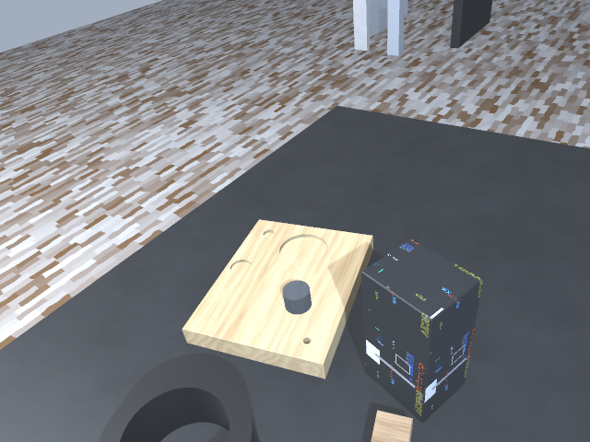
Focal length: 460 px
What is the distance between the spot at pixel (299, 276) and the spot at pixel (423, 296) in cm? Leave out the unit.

18.7

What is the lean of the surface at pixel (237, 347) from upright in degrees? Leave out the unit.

1

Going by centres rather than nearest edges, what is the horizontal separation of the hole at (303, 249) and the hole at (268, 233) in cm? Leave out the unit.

5.2

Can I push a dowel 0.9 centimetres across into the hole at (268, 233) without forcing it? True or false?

true

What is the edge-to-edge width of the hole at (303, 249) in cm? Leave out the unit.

5.2

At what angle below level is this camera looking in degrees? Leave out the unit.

36

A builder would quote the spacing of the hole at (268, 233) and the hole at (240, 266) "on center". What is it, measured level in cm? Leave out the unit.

6.0

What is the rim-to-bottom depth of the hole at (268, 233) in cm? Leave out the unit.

0.4

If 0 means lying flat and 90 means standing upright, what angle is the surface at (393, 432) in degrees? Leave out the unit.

0

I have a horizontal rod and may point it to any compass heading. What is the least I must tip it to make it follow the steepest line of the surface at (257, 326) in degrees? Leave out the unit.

0

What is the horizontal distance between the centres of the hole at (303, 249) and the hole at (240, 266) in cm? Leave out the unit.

7.0

